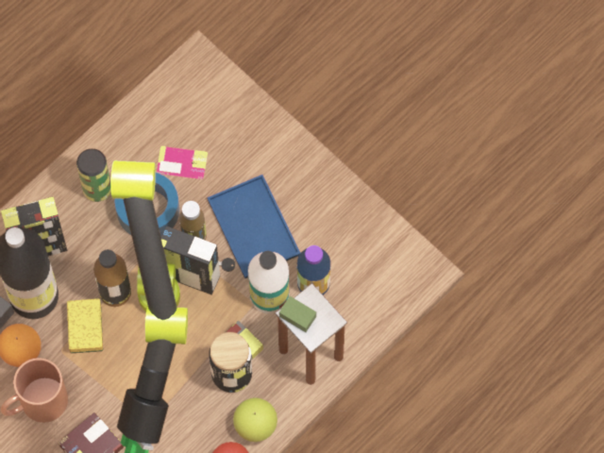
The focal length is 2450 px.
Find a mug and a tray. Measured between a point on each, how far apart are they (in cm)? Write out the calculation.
Mug: at (38, 392), depth ~ 429.1 cm
Tray: at (252, 222), depth ~ 440.2 cm
Gap in the image plane ~ 47.8 cm
Depth gap = 440.2 - 429.1 = 11.1 cm
Total distance = sqrt(gap in the image plane**2 + depth gap**2) = sqrt(47.8**2 + 11.1**2) = 49.1 cm
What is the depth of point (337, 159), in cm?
444.7
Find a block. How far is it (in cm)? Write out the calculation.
Pixel: (297, 314)
Edge pixels: (283, 305), (312, 322)
Span in the image = sqrt((312 - 283)**2 + (322 - 305)**2) = 34 px
True span ~ 5.6 cm
Distance = focal length * true span / span in the image = 2450 * 5.6 / 34 = 403.5 cm
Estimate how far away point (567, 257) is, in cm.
530.8
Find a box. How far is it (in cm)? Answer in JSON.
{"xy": [192, 260], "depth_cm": 421.3}
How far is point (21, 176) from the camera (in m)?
5.376
